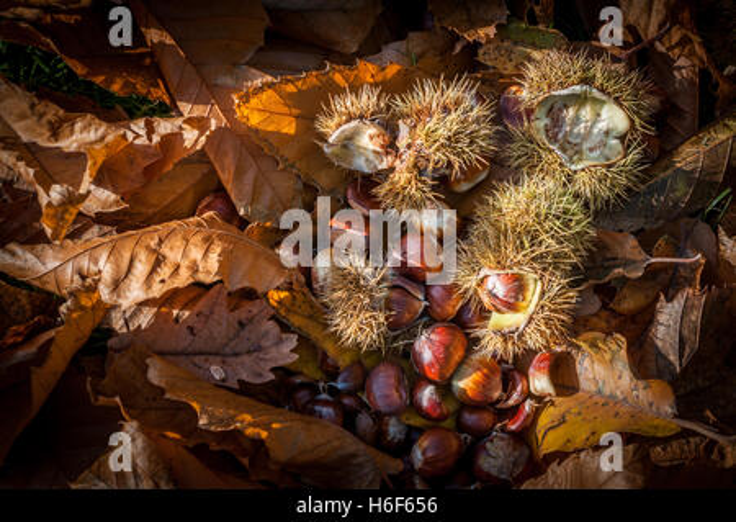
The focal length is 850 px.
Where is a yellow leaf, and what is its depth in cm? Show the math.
Location: (300, 112)
Edge pixels: (260, 143), (412, 69)
Apparent size = √((412 − 260)² + (143 − 69)²) = 169 px
Actual size ≈ 8.4 cm
Depth = focal length × actual size ÷ apparent size = 850 × 8.4 ÷ 169 = 42.2 cm
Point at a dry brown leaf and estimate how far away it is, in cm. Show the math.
Location: (278, 432)
Edge pixels: (148, 373), (396, 472)
Apparent size = √((396 − 148)² + (472 − 373)²) = 267 px
Actual size ≈ 12.2 cm
Depth = focal length × actual size ÷ apparent size = 850 × 12.2 ÷ 267 = 38.8 cm
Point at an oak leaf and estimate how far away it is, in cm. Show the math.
Location: (216, 337)
Edge pixels: (110, 339), (295, 346)
Apparent size = √((295 − 110)² + (346 − 339)²) = 185 px
Actual size ≈ 9.0 cm
Depth = focal length × actual size ÷ apparent size = 850 × 9.0 ÷ 185 = 41.4 cm
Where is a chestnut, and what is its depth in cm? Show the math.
Location: (439, 351)
Edge pixels: (426, 377), (453, 324)
Apparent size = √((453 − 426)² + (377 − 324)²) = 59 px
Actual size ≈ 2.9 cm
Depth = focal length × actual size ÷ apparent size = 850 × 2.9 ÷ 59 = 41.8 cm
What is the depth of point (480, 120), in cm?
41.4
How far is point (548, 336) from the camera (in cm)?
40.7
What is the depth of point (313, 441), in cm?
38.6
